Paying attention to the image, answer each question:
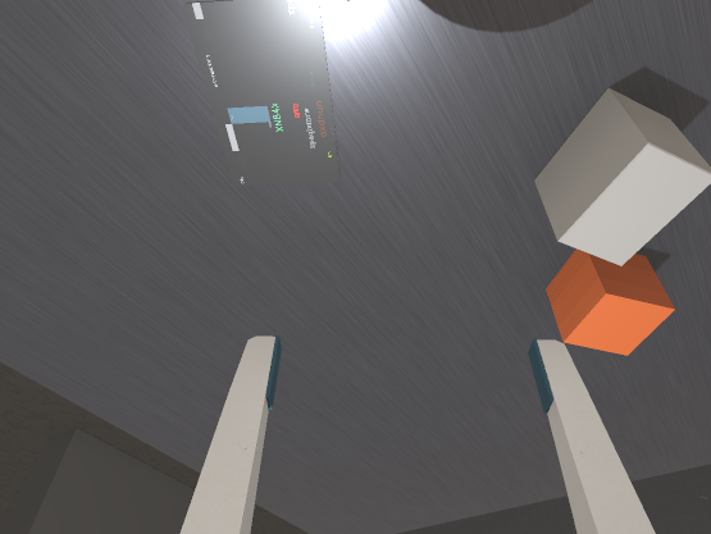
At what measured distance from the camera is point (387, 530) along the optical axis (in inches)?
22.63

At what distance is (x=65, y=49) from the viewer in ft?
0.73

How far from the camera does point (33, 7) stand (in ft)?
0.69

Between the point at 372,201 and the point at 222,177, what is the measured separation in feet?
0.25

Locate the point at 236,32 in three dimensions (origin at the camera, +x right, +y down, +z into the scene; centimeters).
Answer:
(-4.8, -9.5, 21.5)

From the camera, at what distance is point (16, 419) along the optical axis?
1854 millimetres

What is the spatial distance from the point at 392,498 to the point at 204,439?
196 millimetres

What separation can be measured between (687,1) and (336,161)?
15.7 cm

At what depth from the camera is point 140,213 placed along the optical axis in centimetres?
28.1

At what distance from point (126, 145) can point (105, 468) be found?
198.5 centimetres

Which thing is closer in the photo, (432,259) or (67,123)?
(67,123)

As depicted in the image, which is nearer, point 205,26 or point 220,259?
point 205,26

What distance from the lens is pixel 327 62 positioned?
222 millimetres

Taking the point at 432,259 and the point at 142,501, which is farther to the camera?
the point at 142,501

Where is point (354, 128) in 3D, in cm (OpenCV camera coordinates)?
(-0.1, -6.4, 24.3)

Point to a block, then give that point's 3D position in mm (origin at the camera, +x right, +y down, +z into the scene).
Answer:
(620,178), at (103, -34, 202)

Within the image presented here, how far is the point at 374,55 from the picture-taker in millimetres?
220

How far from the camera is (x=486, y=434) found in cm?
43.0
